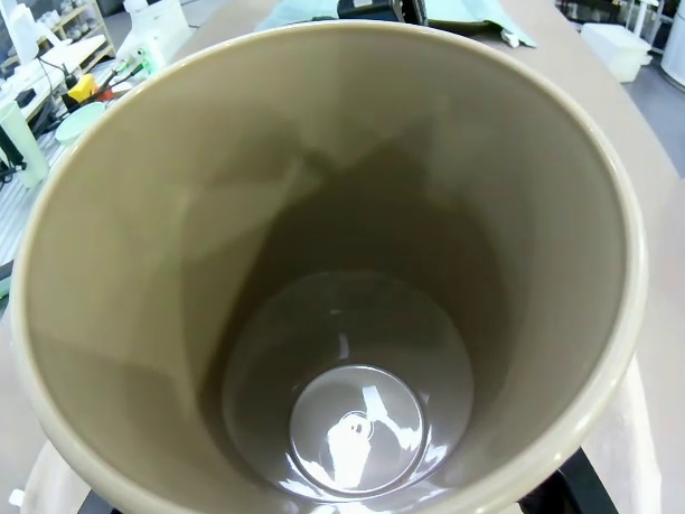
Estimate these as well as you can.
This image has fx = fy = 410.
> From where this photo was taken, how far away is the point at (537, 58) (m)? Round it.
It's 0.39m away.
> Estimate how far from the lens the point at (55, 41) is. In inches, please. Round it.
Roughly 36in from the viewpoint.
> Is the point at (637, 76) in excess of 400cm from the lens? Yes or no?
No
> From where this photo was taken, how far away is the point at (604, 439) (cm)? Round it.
About 16cm.
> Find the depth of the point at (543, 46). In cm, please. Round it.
I'd say 42cm.
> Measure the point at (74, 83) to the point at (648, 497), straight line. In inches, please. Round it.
Straight line: 41in.
